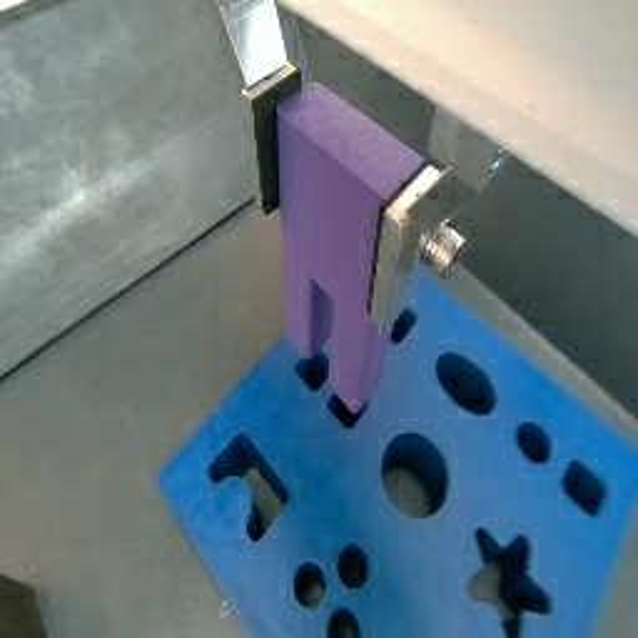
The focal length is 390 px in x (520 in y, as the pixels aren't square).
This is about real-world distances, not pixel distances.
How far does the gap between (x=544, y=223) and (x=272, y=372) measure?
0.243 meters

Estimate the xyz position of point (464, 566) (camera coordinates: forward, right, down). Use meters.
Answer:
(0.224, 0.089, 0.108)

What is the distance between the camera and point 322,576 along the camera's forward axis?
0.229 m

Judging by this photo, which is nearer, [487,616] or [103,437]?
[487,616]

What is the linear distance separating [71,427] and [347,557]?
24.6 cm

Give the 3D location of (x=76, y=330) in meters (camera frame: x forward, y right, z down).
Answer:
(0.373, -0.228, 0.008)

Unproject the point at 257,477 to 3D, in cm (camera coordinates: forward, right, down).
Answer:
(29.5, -4.1, 9.0)

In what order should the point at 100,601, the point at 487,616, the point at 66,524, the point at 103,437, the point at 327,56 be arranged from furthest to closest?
the point at 327,56
the point at 103,437
the point at 66,524
the point at 100,601
the point at 487,616

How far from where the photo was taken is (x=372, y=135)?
0.403 feet

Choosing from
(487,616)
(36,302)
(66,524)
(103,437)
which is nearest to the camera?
(487,616)

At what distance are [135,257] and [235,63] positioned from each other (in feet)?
1.021

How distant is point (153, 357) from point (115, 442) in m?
0.064

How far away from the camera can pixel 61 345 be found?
0.366 metres

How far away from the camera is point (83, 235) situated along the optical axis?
373 millimetres

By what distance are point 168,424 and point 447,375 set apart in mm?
230

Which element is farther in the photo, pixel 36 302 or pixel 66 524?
pixel 36 302

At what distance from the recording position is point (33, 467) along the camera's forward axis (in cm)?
31.2

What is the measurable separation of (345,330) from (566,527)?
0.595 feet

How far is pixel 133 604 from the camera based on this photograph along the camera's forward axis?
0.265m

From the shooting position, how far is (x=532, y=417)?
265 mm

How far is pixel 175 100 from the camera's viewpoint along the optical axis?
409mm

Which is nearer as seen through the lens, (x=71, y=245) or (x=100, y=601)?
(x=100, y=601)

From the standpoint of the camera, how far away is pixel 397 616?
0.701ft
